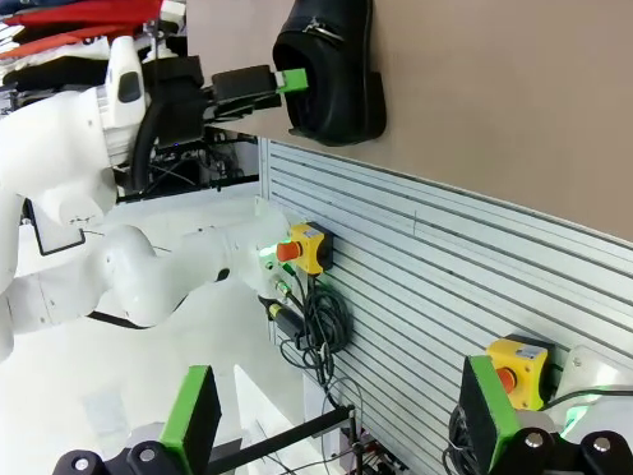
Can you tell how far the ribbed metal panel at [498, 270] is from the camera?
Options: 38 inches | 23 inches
23 inches

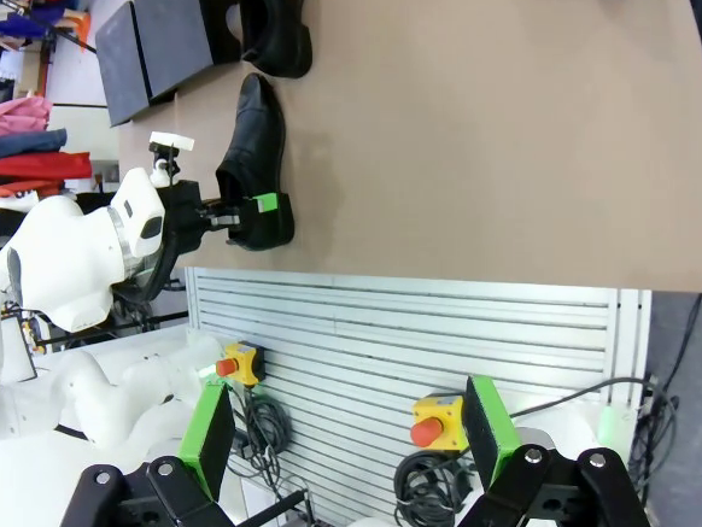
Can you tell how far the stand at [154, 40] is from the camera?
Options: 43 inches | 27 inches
27 inches

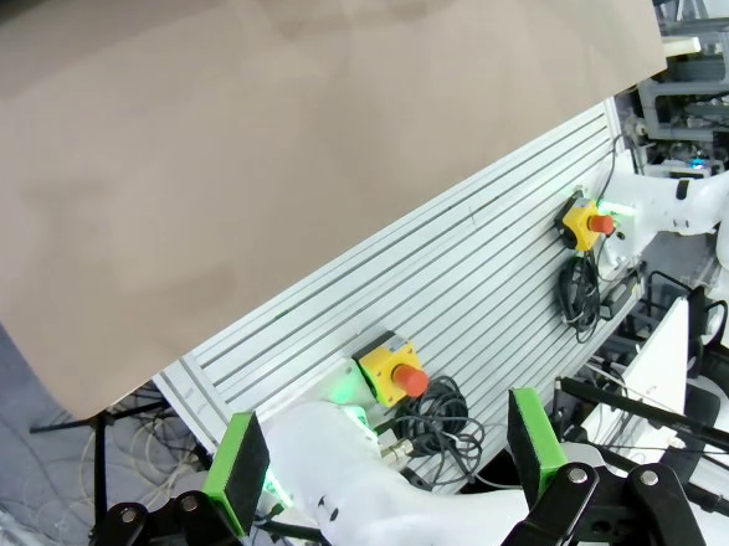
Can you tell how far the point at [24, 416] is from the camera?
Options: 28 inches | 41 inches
41 inches

